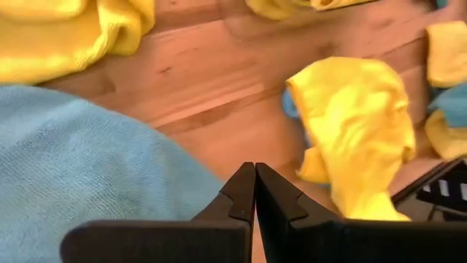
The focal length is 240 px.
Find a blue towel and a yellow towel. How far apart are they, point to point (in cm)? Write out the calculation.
Blue towel: at (449, 102), depth ≈ 36.1 cm
Yellow towel: at (60, 33), depth ≈ 19.4 cm
Gap across the image ≈ 47.7 cm
Depth gap = 36.1 − 19.4 = 16.7 cm
Total distance = √(gap across the image² + depth gap²) = √(47.7² + 16.7²) = 50.5 cm
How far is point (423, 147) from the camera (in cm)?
40.7
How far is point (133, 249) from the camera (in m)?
0.035
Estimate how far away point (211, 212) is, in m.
0.063
